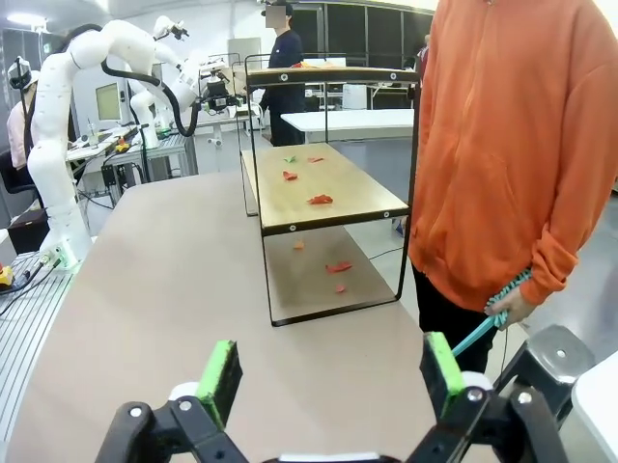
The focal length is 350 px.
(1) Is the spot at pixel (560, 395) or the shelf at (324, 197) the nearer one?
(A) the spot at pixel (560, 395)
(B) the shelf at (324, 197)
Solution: (B) the shelf at (324, 197)
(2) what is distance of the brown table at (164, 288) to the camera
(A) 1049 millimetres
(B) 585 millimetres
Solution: (B) 585 millimetres
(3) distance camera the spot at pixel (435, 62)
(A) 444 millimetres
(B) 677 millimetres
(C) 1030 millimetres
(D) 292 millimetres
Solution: (B) 677 millimetres
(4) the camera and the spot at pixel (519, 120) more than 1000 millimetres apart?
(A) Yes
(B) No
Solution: (B) No
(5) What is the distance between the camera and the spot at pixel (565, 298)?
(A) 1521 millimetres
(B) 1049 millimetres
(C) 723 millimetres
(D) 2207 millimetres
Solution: (A) 1521 millimetres
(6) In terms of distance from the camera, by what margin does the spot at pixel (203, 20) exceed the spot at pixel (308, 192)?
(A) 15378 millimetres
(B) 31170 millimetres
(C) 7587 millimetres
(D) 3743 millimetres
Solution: (D) 3743 millimetres
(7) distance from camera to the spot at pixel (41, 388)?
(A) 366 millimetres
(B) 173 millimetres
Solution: (A) 366 millimetres
